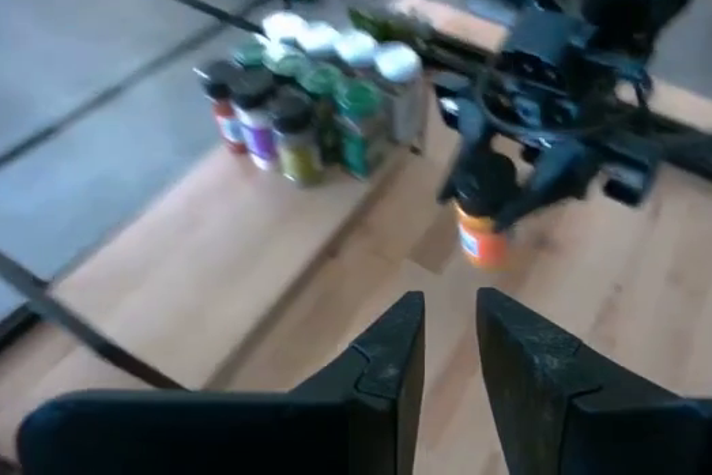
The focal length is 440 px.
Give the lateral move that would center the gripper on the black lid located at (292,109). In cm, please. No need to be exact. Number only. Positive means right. -12
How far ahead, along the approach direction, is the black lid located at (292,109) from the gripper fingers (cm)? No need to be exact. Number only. 35
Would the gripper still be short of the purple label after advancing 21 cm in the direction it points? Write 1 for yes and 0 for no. 1
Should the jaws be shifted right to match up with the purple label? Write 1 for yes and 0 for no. 0
